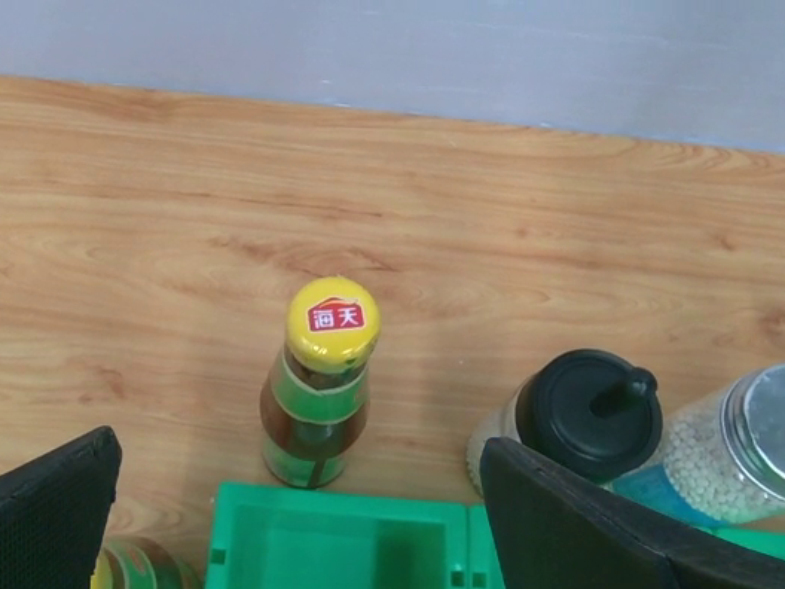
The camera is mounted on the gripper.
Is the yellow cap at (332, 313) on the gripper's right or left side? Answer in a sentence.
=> Pretty sure it's right.
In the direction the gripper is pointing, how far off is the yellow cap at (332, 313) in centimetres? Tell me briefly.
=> About 7.3 cm along the axis.
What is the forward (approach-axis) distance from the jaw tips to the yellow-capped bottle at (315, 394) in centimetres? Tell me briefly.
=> Approx. 6.8 cm.
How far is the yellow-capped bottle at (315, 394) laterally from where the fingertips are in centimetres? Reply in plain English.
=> Roughly 0.6 cm to the right for the yellow-capped bottle at (315, 394).
